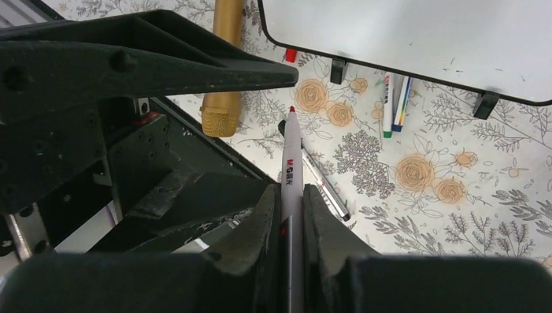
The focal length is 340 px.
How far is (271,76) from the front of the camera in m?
0.157

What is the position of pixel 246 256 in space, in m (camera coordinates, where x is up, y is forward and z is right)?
(-0.021, 0.073, -0.006)

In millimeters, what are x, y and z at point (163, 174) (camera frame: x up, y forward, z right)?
(-11, 211, -68)

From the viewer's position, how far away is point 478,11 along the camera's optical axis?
25.8cm

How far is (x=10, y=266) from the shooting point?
144 mm

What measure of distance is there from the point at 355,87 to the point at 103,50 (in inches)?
11.99

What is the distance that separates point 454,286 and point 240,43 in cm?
42.7

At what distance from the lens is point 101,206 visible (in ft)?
0.596

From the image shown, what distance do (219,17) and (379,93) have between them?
0.204m

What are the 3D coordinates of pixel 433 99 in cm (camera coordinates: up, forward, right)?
(6.1, 35.4, 16.9)

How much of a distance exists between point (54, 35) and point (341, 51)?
0.925 feet

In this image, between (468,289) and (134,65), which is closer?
(468,289)

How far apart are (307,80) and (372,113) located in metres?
0.085

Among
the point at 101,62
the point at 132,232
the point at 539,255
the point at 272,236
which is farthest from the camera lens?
the point at 539,255

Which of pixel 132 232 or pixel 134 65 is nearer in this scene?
pixel 134 65

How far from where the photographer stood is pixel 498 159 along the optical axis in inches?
13.38

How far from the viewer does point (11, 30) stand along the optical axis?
0.119 m

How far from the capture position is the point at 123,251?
0.157 metres

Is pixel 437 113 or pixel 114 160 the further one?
pixel 437 113

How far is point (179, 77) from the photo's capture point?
13.9 centimetres

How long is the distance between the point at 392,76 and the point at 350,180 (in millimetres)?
127

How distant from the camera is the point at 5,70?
0.101 meters

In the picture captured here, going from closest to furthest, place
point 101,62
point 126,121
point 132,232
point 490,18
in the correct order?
point 101,62, point 132,232, point 126,121, point 490,18
